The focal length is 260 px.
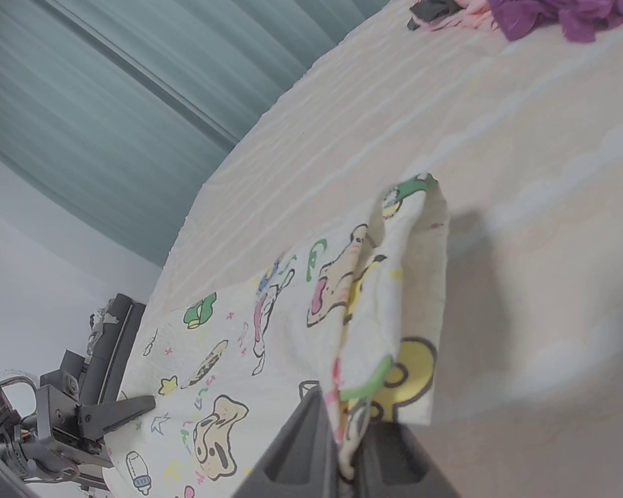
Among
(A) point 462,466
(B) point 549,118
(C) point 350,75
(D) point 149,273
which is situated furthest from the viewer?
(D) point 149,273

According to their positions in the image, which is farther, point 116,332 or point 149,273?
point 149,273

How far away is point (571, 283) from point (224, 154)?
1.762 meters

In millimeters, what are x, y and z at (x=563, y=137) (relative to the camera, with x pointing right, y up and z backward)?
(140, 64, -99)

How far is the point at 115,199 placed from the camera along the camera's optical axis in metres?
1.802

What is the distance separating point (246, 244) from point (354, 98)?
0.900 ft

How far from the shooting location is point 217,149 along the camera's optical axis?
155.8 centimetres

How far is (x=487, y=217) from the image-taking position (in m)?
0.121

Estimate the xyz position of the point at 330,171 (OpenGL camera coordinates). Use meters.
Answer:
(0.020, 0.086, -0.283)

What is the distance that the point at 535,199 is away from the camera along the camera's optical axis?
0.102 m

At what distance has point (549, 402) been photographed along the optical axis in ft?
0.204

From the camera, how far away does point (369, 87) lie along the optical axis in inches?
13.61

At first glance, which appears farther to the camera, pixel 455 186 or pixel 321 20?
pixel 321 20

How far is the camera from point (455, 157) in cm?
15.6

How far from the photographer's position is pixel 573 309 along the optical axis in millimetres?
70

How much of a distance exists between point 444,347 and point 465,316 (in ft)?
0.058

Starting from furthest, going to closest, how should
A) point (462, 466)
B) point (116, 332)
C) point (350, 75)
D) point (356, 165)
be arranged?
point (116, 332) → point (350, 75) → point (356, 165) → point (462, 466)

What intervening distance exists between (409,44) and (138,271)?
8.763ft

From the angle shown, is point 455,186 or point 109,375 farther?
point 109,375

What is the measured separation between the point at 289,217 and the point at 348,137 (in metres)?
0.120

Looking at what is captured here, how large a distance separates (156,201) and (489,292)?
217.2 centimetres

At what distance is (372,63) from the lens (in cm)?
40.7

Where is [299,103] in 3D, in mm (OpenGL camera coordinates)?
(-40, 403, -666)
